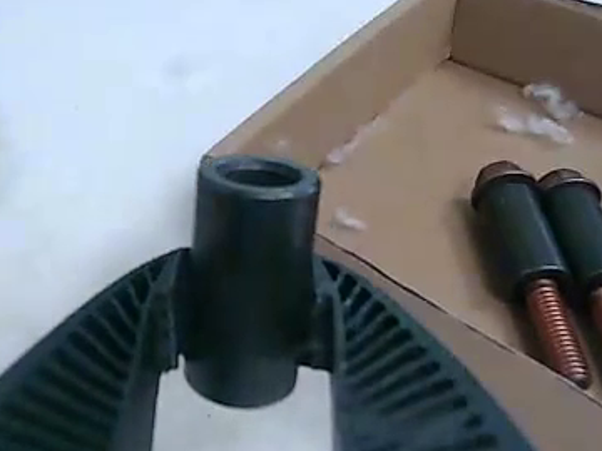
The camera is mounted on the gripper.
Along the viewing direction, how far away is pixel [412, 14] (m)? Number only.
=> 0.265
From the camera's viewpoint, is pixel [572, 102] closer in than pixel [358, 388]? Answer yes or no.
=> No
If I'm looking through this camera, how far away is pixel [56, 176] (m)? Number only.
=> 0.257
What's the z-distance of pixel [512, 14] from the camera (m)? Number only.
=> 0.282
Please report the distance between the lens and pixel [330, 169]. Measure in m. Number only.
=> 0.259
Work out how far pixel [460, 106] is from the camera's viewpoint. Measure in m. Number only.
=> 0.287
What's the straight distance from pixel [358, 388] over to pixel [56, 176] (m)? Number only.
=> 0.186
